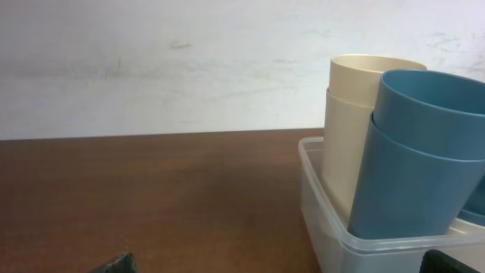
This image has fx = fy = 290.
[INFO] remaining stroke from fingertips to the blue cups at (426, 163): 0.095 m
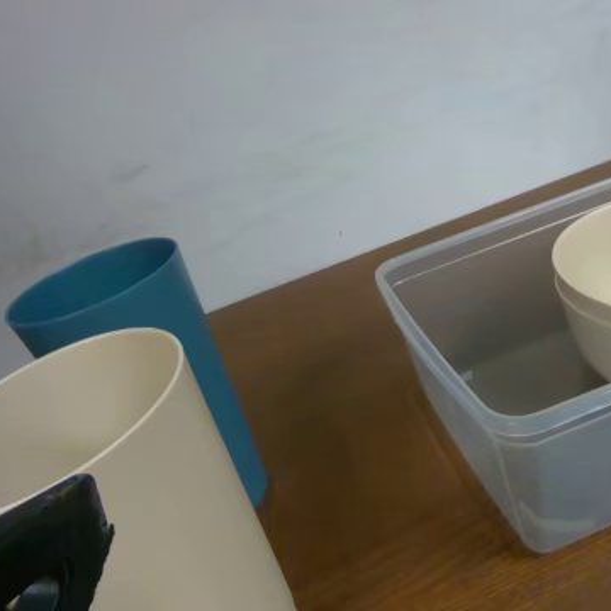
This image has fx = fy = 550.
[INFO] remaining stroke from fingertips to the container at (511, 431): 0.111 m
